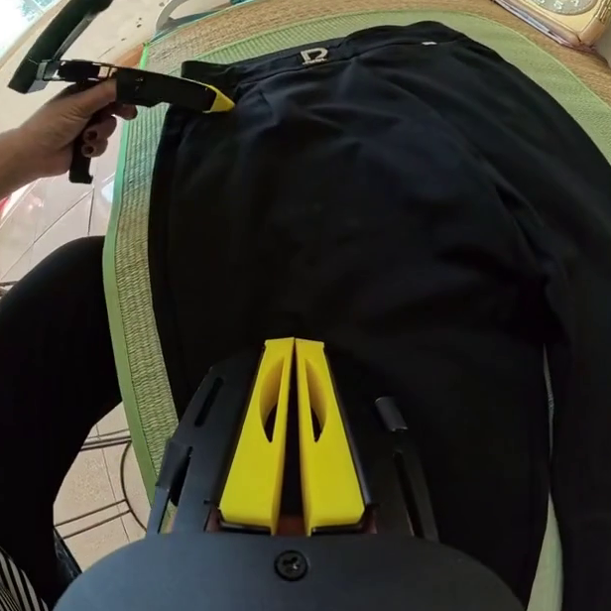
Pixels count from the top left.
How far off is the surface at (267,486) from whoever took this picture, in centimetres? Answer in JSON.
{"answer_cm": 5.8}
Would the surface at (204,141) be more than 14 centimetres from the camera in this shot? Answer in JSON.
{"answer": true}
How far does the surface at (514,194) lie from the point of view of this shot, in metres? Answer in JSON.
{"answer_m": 0.147}
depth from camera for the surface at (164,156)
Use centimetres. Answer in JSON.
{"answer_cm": 20.1}
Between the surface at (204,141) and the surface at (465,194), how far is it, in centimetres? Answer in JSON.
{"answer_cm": 19.6}
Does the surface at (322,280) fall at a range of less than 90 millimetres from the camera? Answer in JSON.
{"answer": false}
